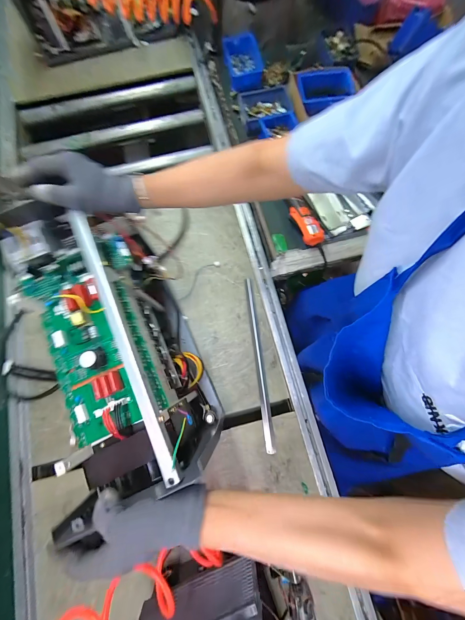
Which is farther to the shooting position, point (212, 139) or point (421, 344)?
point (212, 139)

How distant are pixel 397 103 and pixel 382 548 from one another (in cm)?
37.9

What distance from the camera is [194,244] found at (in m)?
0.67

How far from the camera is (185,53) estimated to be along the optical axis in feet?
3.05

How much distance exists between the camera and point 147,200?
0.37 metres

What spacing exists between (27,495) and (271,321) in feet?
2.19

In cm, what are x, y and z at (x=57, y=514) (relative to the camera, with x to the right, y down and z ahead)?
(-37.6, 43.9, 52.3)

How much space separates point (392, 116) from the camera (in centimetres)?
19.6

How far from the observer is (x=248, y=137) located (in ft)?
2.37

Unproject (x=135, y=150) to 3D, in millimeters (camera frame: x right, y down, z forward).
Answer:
(-337, -554, 852)

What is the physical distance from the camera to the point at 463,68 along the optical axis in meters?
0.16

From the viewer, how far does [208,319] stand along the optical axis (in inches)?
24.55

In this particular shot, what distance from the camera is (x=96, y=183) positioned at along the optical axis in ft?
1.15

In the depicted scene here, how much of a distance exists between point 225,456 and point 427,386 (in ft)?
1.54

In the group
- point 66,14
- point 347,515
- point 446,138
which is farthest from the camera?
point 66,14

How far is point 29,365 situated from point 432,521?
76.8cm

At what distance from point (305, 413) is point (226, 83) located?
104.9 cm

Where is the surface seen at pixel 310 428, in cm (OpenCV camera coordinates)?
(18.0, 27.5, 57.3)

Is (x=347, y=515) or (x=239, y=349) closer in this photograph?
(x=347, y=515)

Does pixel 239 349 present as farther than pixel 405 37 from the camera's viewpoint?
No

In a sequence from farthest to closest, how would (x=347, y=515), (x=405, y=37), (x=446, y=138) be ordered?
(x=405, y=37), (x=347, y=515), (x=446, y=138)

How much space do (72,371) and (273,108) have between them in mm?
860

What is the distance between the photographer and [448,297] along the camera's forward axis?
0.17m
